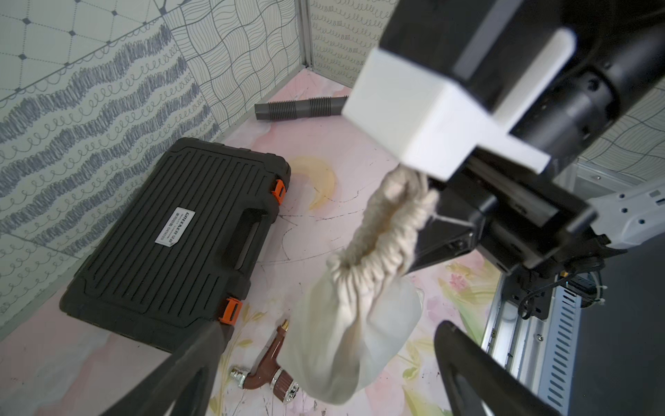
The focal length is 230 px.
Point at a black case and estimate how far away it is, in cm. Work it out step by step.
Location: (162, 252)
Endpoints: (130, 203), (248, 290)
Size in pixels = sqrt((248 - 130)^2 + (290 - 203)^2) = 147 px
Real size ≈ 28.5 cm
Distance from the camera = focal length * real size / size in pixels = 230 * 28.5 / 147 = 44.6 cm
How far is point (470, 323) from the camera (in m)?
0.41
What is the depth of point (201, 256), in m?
0.40
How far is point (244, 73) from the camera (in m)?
0.64
